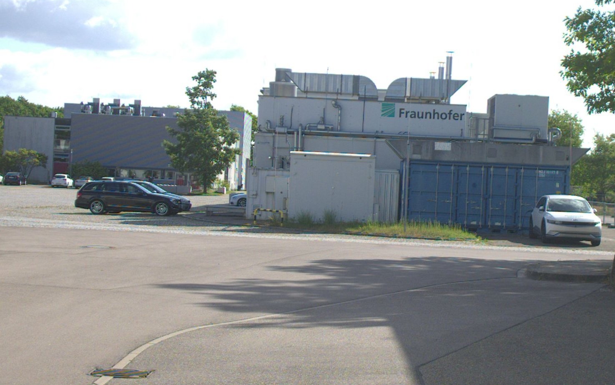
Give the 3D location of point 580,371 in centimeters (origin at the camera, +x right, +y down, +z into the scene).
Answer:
(234, 153, 1223)

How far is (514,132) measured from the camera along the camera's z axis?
191ft

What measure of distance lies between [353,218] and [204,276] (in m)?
29.1

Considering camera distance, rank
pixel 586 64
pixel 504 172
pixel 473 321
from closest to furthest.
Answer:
pixel 473 321 < pixel 586 64 < pixel 504 172

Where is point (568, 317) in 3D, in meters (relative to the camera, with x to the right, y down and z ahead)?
(3.20, 1.52, 17.48)

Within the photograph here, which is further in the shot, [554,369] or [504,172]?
[504,172]

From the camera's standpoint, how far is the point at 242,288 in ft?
67.7

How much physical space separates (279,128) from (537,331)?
4364 cm

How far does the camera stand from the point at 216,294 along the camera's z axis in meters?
19.7

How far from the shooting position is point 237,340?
47.3ft

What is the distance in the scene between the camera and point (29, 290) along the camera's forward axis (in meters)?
18.8

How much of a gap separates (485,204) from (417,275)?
2798 centimetres

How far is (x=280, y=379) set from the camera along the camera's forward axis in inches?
463

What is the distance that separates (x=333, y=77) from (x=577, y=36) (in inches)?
988

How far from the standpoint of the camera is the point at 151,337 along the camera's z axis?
47.7 ft

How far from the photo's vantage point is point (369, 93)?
64.8m

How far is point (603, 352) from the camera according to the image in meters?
13.7

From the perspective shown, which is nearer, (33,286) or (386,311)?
(386,311)

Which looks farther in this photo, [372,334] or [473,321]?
[473,321]

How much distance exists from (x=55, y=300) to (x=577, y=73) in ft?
67.4

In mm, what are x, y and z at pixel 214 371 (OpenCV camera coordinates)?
(-788, 1515, 12176)

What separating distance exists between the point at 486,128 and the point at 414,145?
10.8 meters

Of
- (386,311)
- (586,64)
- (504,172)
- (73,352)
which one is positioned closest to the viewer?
(73,352)
